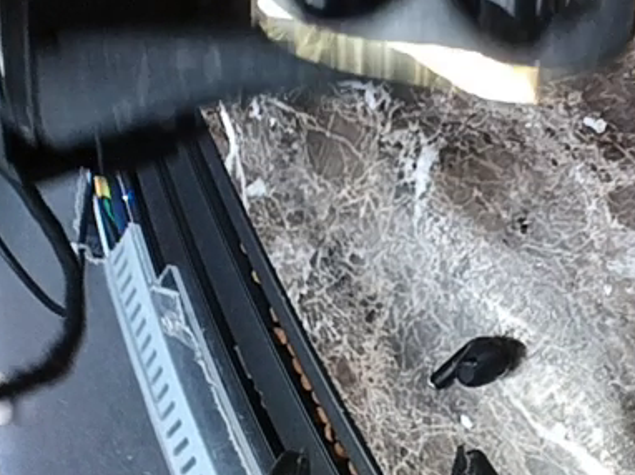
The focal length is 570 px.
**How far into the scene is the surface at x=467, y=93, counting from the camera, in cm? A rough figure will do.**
19

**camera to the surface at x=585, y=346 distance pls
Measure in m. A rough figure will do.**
0.15

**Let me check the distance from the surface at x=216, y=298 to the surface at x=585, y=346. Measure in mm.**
181

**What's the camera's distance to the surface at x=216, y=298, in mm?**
281

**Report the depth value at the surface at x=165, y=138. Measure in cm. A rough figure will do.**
15

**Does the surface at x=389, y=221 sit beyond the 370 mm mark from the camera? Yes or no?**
no

